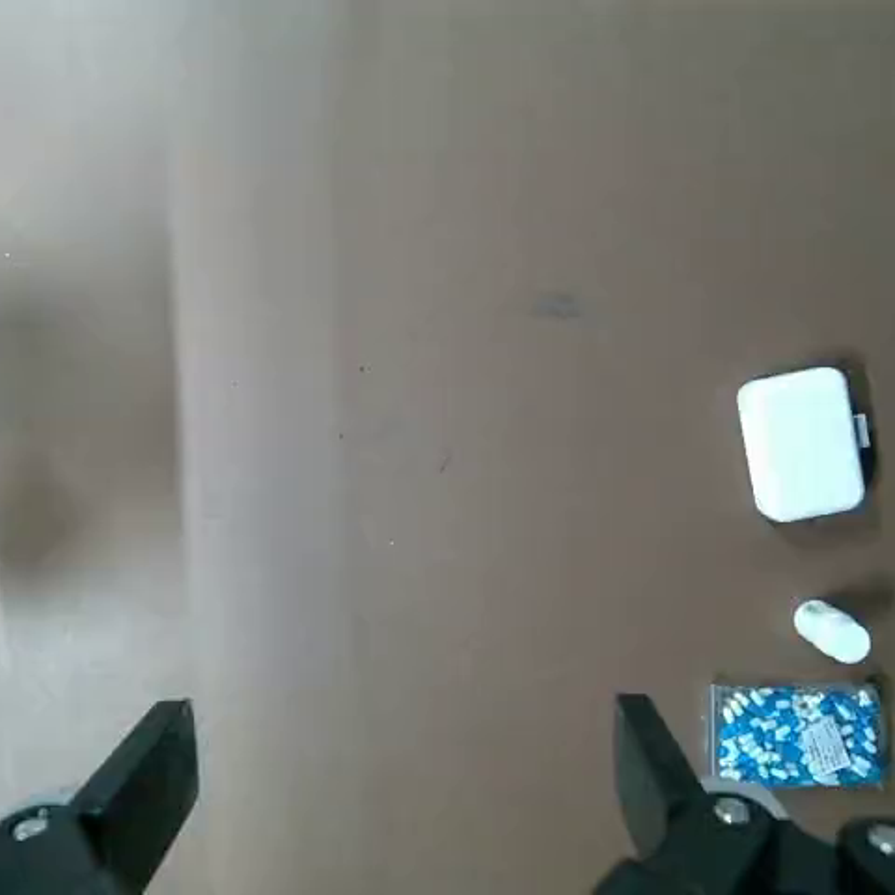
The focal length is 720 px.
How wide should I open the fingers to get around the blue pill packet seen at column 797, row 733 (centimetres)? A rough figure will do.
8 centimetres.
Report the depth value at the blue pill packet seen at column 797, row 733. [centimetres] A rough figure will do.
57 centimetres.
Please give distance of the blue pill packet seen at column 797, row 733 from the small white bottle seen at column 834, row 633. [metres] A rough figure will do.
0.10 metres.
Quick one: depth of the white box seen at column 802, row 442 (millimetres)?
531 millimetres.
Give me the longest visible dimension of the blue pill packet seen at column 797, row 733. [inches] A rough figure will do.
6 inches.
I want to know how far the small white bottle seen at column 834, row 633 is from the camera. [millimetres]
523 millimetres.
